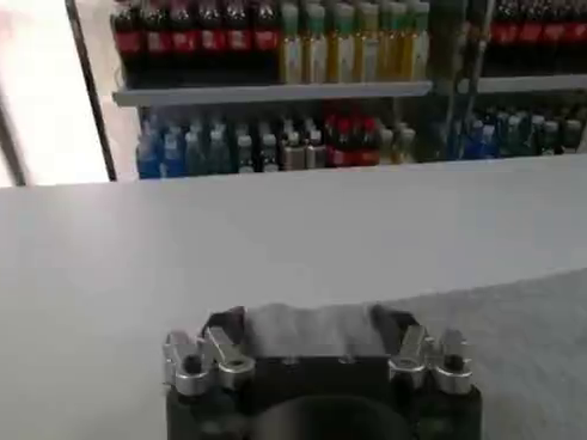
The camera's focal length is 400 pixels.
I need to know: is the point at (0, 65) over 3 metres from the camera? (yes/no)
no
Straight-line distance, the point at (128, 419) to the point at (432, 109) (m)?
1.198 metres
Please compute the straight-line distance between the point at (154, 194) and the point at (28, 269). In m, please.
0.130 metres
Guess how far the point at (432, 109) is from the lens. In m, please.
1.186 metres
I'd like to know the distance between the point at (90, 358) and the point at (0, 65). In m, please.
1.871 metres
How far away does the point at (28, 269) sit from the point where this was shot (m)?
0.269 metres
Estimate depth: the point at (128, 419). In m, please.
0.175 metres
